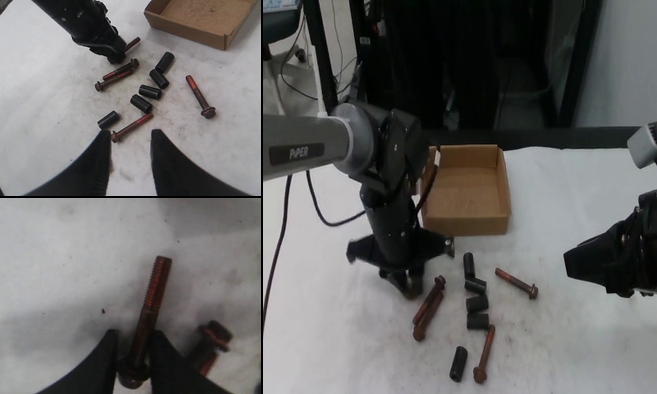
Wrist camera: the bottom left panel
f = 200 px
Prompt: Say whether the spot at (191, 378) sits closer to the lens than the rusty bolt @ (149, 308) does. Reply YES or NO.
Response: YES

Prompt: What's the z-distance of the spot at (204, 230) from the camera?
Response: 109 mm

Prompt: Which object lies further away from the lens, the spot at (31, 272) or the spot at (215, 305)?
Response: the spot at (215, 305)

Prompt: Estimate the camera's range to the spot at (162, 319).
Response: 121 mm

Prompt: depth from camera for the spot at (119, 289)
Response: 111 mm

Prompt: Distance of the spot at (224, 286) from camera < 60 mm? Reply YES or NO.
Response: NO

